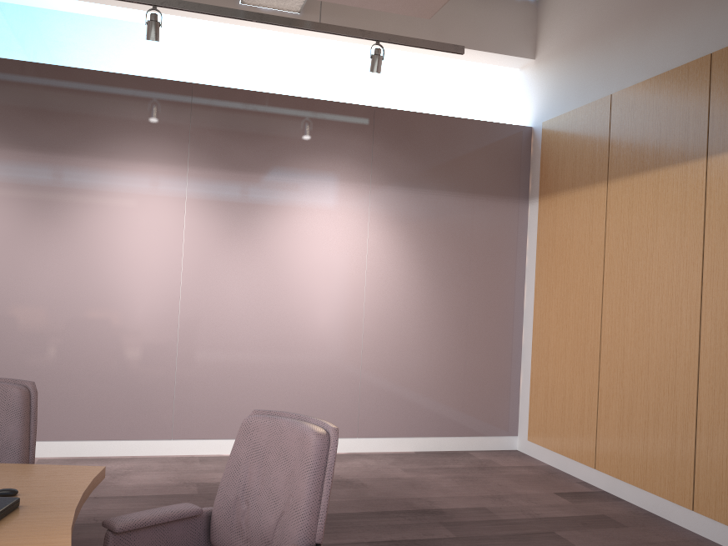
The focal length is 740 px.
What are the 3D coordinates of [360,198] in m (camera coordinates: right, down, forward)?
(-0.03, -0.65, 6.48)

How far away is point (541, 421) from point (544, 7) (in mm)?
3803

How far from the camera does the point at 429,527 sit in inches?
176

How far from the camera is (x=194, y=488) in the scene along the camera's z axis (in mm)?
5101

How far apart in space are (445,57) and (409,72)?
1.35ft

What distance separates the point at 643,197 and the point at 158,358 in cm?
393

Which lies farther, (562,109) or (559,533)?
(562,109)

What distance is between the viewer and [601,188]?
5.76m

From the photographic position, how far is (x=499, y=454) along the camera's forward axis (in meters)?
6.62

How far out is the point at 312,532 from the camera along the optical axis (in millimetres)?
2333

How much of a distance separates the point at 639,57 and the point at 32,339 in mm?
5048

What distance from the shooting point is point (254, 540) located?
251 cm

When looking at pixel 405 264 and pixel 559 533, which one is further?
pixel 405 264

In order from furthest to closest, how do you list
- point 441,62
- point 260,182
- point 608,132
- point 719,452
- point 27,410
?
point 441,62, point 260,182, point 608,132, point 719,452, point 27,410

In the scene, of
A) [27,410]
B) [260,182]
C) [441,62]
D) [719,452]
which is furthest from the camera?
[441,62]

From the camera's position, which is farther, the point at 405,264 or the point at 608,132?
the point at 405,264

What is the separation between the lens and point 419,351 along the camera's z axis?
661cm

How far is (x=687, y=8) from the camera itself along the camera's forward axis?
16.1ft

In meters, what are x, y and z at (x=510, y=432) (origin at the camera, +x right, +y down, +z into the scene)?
(1.37, 1.48, 6.85)

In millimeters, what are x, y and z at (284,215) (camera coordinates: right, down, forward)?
(-670, -488, 6298)

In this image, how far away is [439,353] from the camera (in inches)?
262

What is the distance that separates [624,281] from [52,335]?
4.37 m

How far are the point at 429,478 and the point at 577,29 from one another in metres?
3.93
